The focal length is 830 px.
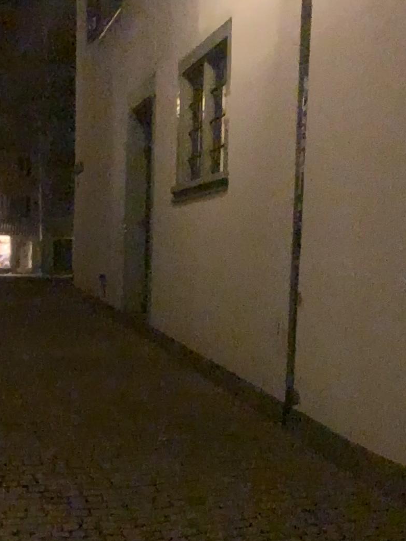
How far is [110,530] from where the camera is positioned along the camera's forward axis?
4.05m

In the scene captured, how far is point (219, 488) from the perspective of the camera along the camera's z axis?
4.70 metres

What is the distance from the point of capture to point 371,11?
485 cm

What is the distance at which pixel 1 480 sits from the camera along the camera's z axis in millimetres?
4677

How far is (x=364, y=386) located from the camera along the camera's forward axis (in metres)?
4.87

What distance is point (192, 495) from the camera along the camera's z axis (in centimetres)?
458

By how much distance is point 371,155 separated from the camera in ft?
15.8

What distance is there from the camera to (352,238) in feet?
16.3

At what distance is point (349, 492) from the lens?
4572mm
